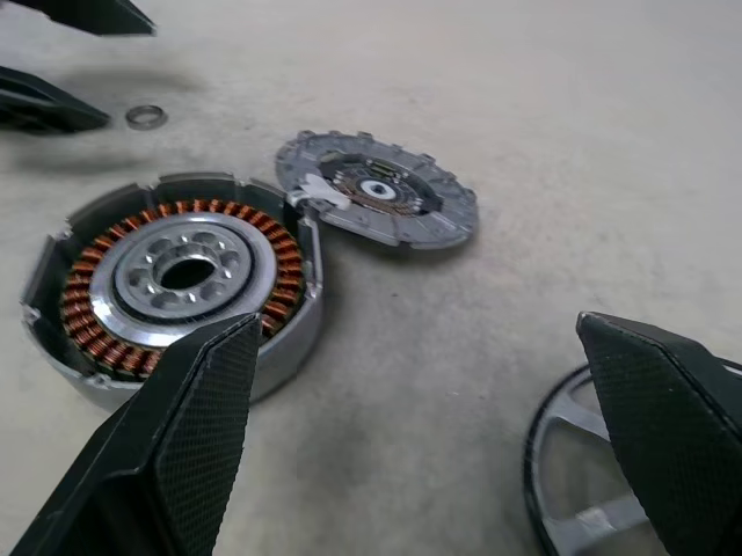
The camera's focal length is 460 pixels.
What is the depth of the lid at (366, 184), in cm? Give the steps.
Physical size: about 8.4 cm
Edge pixels: (279, 153), (475, 224)
Size in pixels = sqrt((475 - 279)^2 + (224 - 153)^2) = 208 px
Depth = focal length * physical size / size in pixels = 460 * 8.4 / 208 = 18.6 cm
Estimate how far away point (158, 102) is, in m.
0.245
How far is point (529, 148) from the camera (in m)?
0.248
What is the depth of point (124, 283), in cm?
14.0
